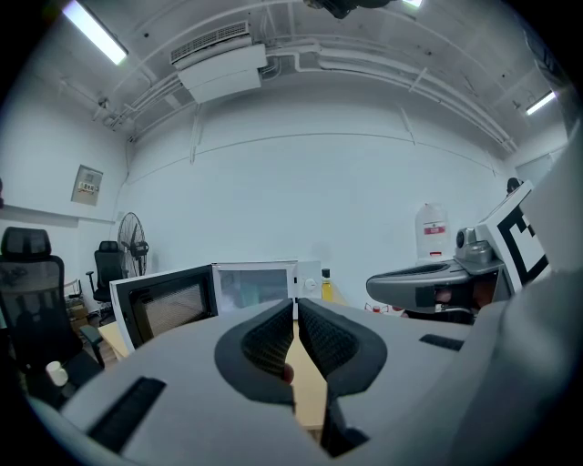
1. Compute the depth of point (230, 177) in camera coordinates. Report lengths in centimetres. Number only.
121.8
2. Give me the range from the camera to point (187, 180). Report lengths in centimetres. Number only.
124.2
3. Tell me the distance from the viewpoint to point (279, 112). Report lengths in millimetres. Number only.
1261
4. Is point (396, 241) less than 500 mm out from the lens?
No.
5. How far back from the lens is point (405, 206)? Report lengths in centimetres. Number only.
110.7
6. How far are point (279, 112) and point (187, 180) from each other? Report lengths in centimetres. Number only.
128.1
